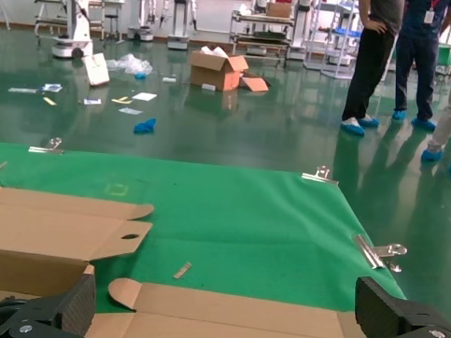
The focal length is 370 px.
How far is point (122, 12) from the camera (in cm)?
646.0
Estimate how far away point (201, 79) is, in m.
4.47
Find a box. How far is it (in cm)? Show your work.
Pixel: (218, 72)
Edge pixels: (191, 69), (240, 74)
Apparent size = sqrt((240 - 191)^2 + (74 - 69)^2) = 49 px
Physical size: about 60.3 cm
Distance = focal length * physical size / apparent size = 370 * 60.3 / 49 = 455.3 cm
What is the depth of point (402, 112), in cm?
370.0
